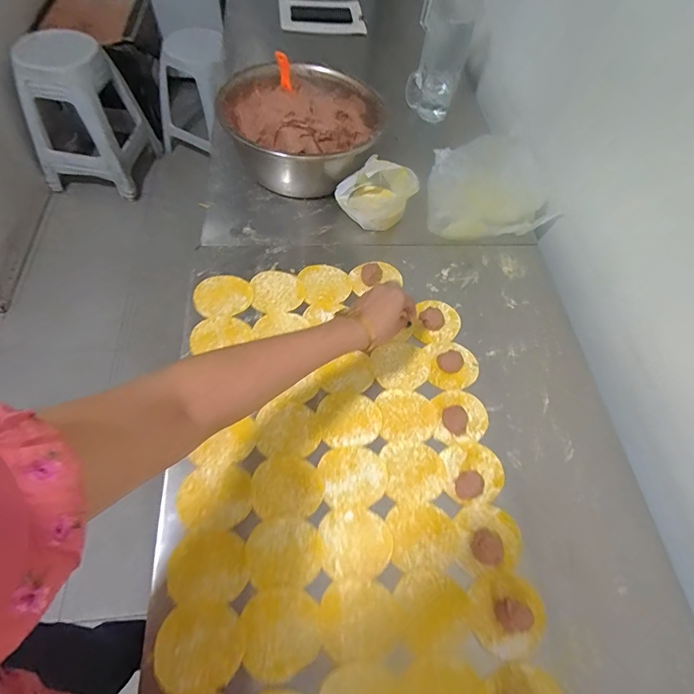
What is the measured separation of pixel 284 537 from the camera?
0.496m

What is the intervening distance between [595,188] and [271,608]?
83.8cm

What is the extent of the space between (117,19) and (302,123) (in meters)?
1.636

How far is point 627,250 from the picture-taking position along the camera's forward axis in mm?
773

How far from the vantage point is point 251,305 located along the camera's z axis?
2.143 ft

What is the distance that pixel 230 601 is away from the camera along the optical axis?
46.0 cm

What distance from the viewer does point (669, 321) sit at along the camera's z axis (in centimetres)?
75.5

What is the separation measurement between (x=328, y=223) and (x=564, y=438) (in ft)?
1.678

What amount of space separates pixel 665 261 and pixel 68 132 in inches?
76.43

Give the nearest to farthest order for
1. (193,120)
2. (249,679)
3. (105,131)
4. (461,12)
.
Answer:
(249,679) → (461,12) → (105,131) → (193,120)

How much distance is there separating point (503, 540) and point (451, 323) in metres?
0.315

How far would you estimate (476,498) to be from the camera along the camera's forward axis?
1.771 ft

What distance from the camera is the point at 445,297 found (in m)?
0.699

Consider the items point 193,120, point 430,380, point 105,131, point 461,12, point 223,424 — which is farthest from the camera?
point 193,120

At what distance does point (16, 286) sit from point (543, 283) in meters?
2.250

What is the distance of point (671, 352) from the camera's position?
75.1 centimetres

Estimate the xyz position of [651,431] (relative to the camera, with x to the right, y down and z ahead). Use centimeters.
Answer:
(53.2, 14.8, 74.5)

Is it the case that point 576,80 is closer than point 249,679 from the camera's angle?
No

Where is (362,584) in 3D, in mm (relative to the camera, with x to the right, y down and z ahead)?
(17, 265, 479)

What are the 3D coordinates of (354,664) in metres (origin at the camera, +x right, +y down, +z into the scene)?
(0.007, 0.327, 0.443)

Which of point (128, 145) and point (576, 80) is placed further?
point (128, 145)

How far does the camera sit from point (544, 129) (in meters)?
0.769
